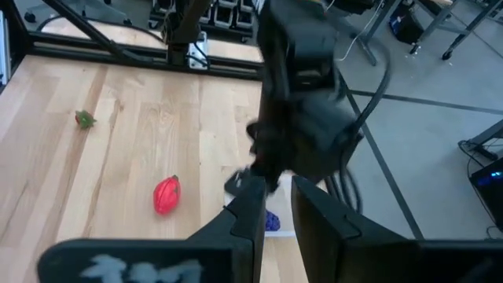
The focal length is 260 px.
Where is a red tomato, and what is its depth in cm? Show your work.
Pixel: (168, 189)
Edge pixels: (167, 178), (167, 213)
Size in the image = 213 - 178 = 35 px
True size ≈ 6.3 cm
Distance from the camera = focal length * true size / size in the image = 260 * 6.3 / 35 = 46.8 cm
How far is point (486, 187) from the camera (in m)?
2.04
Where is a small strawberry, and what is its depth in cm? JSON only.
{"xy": [84, 119], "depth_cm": 52.5}
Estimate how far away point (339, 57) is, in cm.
283.4
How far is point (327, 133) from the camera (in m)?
0.25
